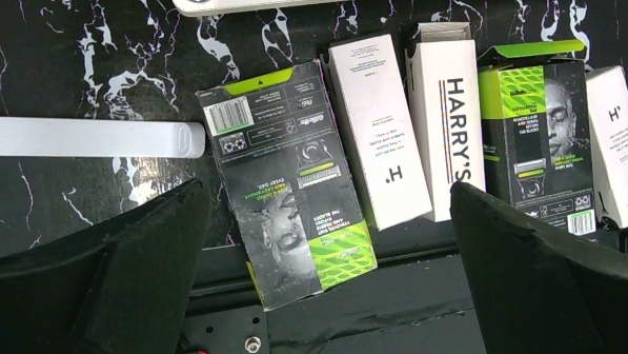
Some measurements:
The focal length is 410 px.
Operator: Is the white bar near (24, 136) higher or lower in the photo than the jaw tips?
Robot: higher
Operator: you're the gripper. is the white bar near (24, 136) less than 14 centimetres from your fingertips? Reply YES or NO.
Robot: NO
